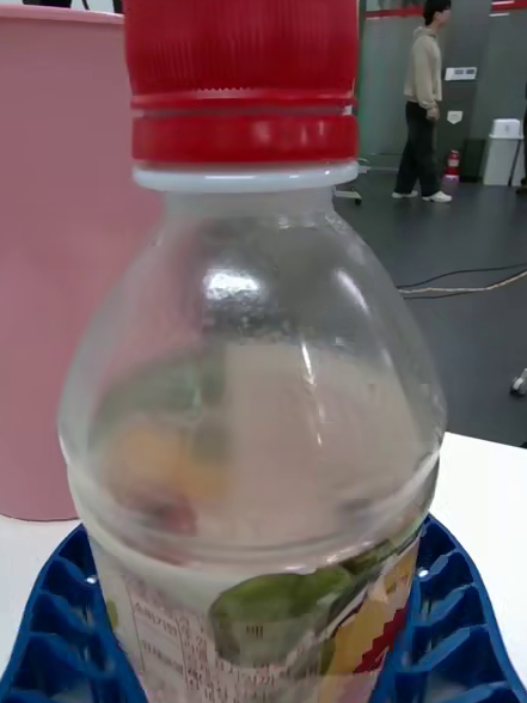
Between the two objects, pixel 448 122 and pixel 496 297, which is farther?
pixel 448 122

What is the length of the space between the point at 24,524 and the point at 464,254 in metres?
3.461

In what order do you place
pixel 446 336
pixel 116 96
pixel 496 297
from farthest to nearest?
pixel 496 297
pixel 446 336
pixel 116 96

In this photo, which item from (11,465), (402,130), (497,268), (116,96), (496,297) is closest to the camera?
(116,96)

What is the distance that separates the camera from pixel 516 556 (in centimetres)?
22.2

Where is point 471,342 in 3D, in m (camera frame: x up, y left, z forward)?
(0.041, -0.947, 2.147)

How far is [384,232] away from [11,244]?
387.9 centimetres

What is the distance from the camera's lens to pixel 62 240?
17.7 centimetres

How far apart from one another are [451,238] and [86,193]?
3.843 m

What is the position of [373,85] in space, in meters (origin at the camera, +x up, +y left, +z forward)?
(3.300, -1.362, 5.769)

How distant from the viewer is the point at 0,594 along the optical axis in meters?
0.206

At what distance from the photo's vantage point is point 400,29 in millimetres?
5393

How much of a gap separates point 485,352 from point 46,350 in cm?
216.9

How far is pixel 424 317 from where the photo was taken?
7.843 feet

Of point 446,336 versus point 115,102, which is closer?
point 115,102

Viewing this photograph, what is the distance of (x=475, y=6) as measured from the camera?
193.89 inches

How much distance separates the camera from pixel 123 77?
0.167 meters

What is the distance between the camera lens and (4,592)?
8.17 inches

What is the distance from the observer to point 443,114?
17.913ft

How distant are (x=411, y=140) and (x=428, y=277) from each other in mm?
2580

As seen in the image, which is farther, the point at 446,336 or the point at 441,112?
the point at 441,112

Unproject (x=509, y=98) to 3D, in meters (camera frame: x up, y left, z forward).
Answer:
(2.791, -2.715, 5.142)

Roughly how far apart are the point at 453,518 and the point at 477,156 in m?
6.238
